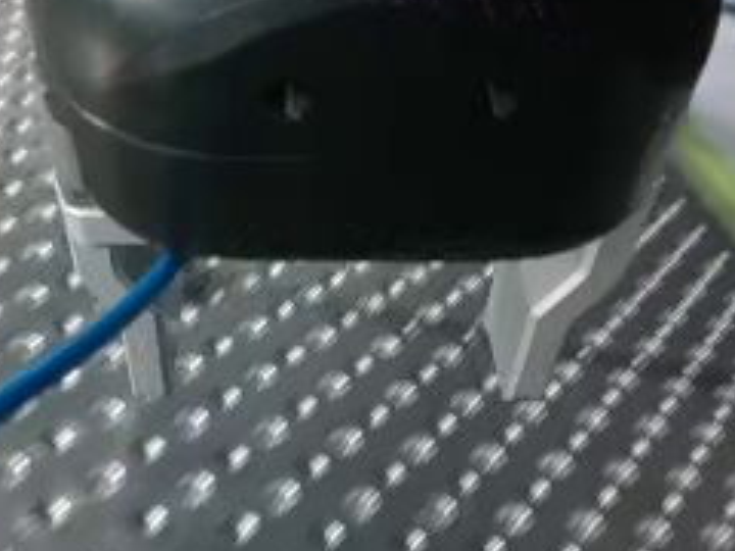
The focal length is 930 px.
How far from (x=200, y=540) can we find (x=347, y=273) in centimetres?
12.2

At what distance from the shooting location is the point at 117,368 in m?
0.221

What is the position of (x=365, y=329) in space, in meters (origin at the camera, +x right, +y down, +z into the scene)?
(0.000, 0.016, 0.272)

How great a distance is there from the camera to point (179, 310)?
0.819ft

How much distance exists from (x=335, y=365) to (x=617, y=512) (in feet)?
0.266

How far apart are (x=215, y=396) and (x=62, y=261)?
6.2 cm

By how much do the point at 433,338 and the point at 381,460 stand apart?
0.061 m

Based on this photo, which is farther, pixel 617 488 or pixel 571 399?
pixel 571 399

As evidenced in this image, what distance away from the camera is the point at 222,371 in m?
0.235

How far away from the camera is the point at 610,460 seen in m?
0.261

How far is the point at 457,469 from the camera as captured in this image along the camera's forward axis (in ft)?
0.771

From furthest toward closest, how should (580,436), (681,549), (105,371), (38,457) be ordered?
(580,436)
(681,549)
(105,371)
(38,457)

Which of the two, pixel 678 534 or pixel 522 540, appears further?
pixel 678 534

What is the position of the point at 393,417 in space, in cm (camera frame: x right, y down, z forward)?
(0.7, 3.7, 24.3)

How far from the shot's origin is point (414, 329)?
281mm

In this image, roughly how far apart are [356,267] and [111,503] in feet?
0.428

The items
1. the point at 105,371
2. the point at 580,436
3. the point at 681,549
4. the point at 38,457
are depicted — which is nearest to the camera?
the point at 38,457

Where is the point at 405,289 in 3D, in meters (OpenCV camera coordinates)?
(0.012, 0.004, 0.298)

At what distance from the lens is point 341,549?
0.656 ft

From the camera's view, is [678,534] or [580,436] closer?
[678,534]

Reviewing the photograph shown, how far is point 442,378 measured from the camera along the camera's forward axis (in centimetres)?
26.5

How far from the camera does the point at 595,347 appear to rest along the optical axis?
1.009ft

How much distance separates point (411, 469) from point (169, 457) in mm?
61
